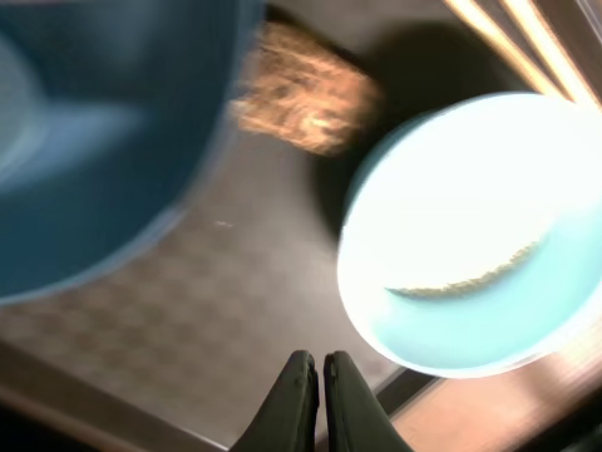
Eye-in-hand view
Query: Tell me the distance from the viewpoint to the surface at (376,29). I need it in cm. Just the number.
Result: 16
Query: Tell me the distance between the camera and the surface at (207,373). I need it in cm. Just the number.
Result: 22
Query: Say the depth of the surface at (162,264). I need it in cm. Just the number.
Result: 19
